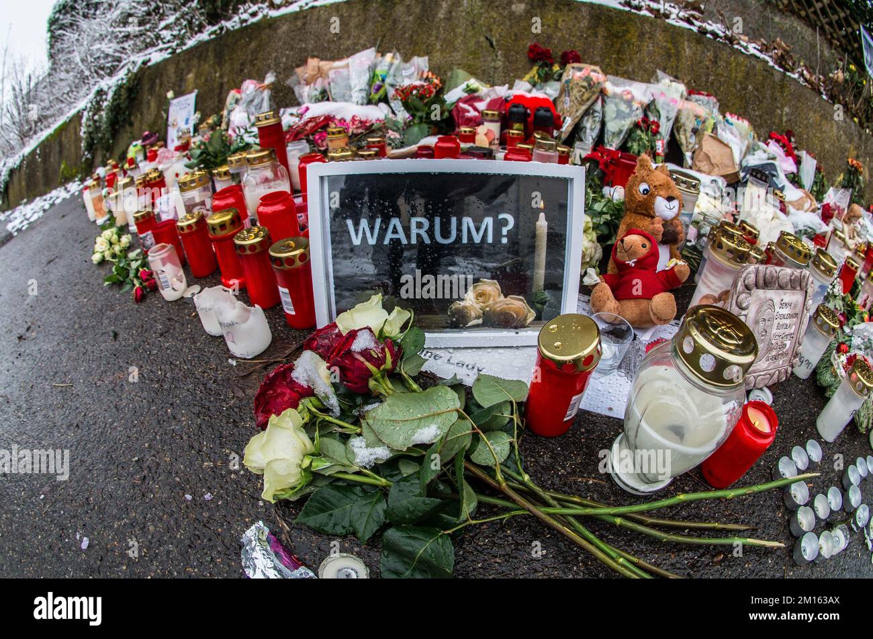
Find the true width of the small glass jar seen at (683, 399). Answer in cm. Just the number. 10
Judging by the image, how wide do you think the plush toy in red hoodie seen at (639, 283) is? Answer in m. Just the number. 0.10
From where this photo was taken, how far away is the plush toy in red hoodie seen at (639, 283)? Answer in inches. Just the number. 28
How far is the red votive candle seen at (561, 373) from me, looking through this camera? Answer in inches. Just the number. 21
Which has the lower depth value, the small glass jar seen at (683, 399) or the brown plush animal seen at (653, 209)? small glass jar
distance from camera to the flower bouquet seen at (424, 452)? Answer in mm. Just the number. 510
